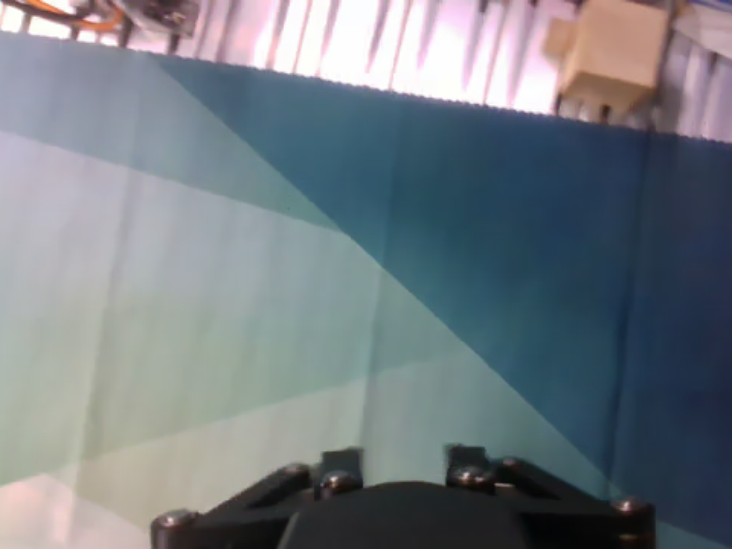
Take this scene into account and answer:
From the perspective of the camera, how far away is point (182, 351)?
1.850ft

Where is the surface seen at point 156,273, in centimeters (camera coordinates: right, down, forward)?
(-16.6, -0.1, 56.4)

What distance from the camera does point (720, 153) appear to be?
0.553m

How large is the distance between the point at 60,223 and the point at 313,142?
0.685 ft

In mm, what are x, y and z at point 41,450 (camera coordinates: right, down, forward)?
(-254, 139, 567)

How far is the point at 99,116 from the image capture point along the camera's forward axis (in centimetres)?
56.4

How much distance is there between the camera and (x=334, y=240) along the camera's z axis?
56.0cm

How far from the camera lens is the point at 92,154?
0.564 meters

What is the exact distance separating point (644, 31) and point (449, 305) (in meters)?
0.255

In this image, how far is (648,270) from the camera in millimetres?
555

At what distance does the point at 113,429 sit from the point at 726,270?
1.685ft

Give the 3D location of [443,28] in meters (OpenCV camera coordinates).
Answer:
(0.063, -0.201, 0.558)

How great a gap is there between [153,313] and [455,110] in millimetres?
292

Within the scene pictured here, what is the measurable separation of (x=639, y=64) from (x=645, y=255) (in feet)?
0.505

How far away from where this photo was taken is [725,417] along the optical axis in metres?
0.555

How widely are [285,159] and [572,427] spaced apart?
1.052 feet

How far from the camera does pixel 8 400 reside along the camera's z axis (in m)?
0.567

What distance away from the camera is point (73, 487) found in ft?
1.858
